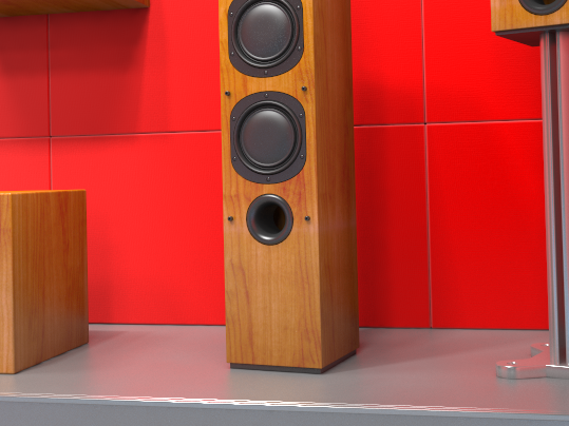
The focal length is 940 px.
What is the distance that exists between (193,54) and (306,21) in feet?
2.23

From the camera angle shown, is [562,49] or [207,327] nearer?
[562,49]

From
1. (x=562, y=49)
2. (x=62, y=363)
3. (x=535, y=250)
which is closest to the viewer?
(x=562, y=49)

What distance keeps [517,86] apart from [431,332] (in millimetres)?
622

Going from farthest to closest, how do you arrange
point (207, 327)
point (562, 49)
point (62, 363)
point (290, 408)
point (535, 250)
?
point (207, 327) > point (535, 250) > point (62, 363) > point (562, 49) > point (290, 408)

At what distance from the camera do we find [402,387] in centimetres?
169

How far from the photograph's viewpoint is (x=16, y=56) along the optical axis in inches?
99.1

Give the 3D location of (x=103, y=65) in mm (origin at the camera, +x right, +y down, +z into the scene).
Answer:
(-479, -390, 2461)

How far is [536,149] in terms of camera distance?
7.30 feet

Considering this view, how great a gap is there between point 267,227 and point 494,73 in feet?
2.43

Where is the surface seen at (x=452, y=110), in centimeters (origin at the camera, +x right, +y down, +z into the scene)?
(41, -25, 226)

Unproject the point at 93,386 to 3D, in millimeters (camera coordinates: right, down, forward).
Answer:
(-354, 320, 1758)

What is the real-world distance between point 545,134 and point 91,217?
1.26 meters

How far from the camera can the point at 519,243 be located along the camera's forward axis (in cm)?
224

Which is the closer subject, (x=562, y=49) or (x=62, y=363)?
(x=562, y=49)

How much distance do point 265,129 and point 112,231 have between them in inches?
31.7

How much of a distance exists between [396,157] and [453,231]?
0.23m

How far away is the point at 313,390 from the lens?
5.52ft

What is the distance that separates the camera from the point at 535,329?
2248 millimetres

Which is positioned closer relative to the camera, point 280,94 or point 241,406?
point 241,406

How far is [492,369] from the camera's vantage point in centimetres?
182

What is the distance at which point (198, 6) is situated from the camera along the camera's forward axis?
240 centimetres

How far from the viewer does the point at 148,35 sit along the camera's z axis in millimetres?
2430
